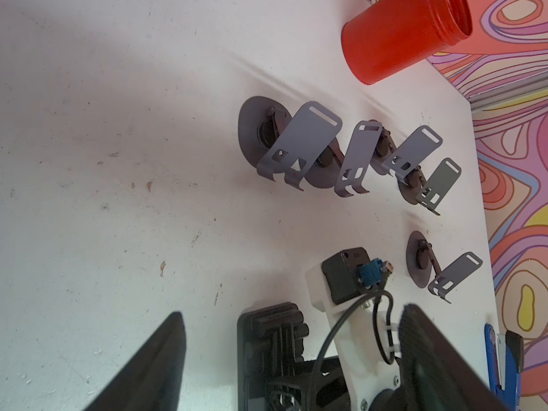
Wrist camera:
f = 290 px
The lateral shift required before the jaws line up with the red cup at pixel column 417, row 21 is 178mm right.
Moving straight along its axis, the tool tip reaches the level of the red cup at pixel column 417, row 21 after 363mm.
In the gripper frame, the vertical correction needed to align with the red cup at pixel column 417, row 21 is 68mm up.
